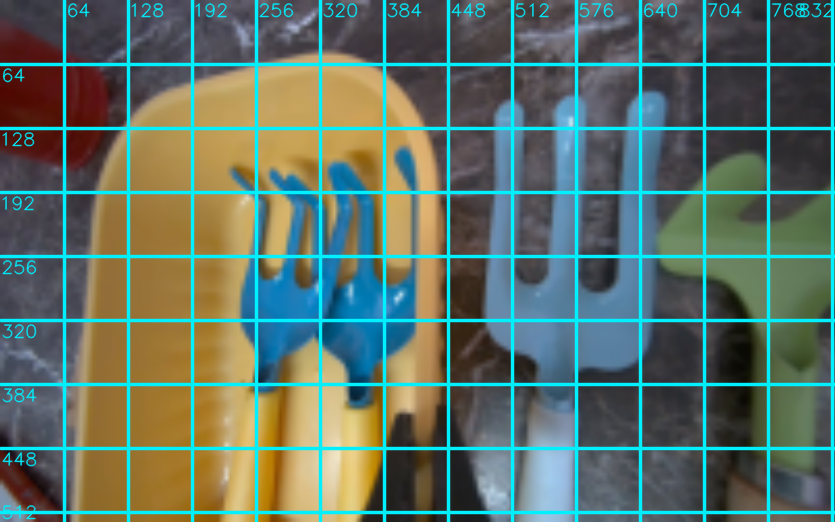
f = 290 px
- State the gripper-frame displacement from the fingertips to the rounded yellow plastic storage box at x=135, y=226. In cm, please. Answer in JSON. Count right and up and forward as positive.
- {"right_cm": -13.3, "up_cm": 4.0, "forward_cm": 6.6}
